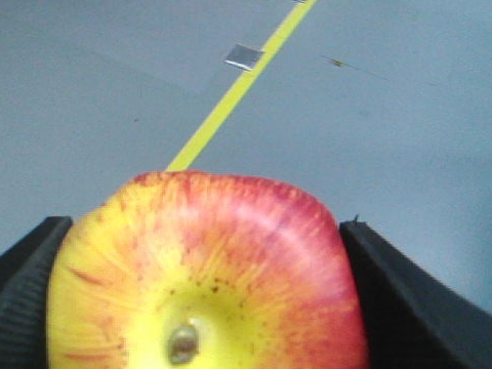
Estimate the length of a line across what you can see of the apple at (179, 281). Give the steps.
Actual size ≈ 5.9 cm
Edge pixels: (50, 281), (353, 281)
Size in pixels = 353 - 50 = 303 px
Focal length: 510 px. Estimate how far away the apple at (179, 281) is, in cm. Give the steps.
Distance from the camera = focal length × actual size / size in pixels = 510 × 5.9 / 303 = 9.9 cm
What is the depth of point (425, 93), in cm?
165.4
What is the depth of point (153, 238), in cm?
10.0
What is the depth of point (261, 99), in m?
1.705
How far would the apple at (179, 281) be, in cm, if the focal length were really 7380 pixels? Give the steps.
Distance from the camera = focal length × actual size / size in pixels = 7380 × 5.9 / 303 = 143.7 cm
